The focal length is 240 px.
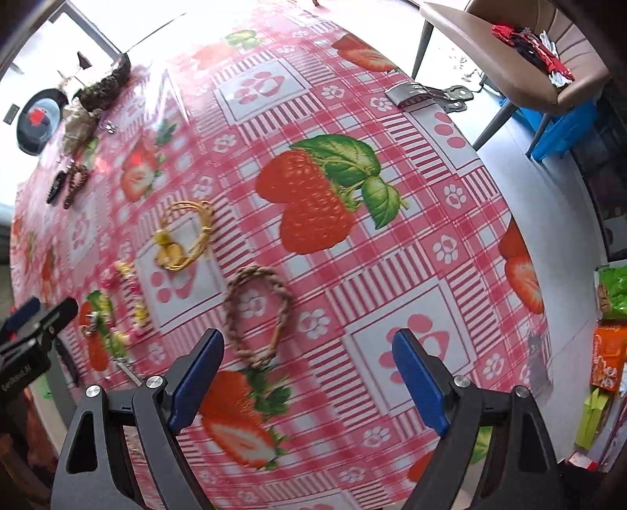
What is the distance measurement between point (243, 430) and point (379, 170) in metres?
0.21

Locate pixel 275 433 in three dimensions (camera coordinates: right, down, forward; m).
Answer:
(-0.022, 0.117, 0.140)

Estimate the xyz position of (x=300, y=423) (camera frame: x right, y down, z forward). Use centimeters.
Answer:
(-0.5, 10.6, 13.9)

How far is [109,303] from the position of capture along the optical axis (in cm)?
16.9

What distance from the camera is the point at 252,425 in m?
0.14

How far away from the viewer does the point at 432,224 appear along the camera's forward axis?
5.57 inches

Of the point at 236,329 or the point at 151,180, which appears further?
the point at 151,180

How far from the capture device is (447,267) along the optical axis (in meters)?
0.14

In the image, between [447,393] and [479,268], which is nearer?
[447,393]

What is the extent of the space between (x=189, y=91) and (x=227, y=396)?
28.9cm

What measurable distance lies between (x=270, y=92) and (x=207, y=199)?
110 millimetres

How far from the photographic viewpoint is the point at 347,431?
13.5 cm

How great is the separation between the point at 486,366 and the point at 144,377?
0.27m

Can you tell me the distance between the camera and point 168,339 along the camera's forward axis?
0.16m

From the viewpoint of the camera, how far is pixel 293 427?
0.14 metres

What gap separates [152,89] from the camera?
19.6 cm

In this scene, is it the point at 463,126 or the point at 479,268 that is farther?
the point at 463,126

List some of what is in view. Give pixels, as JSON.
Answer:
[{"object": "chair", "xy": [509, 59]}]
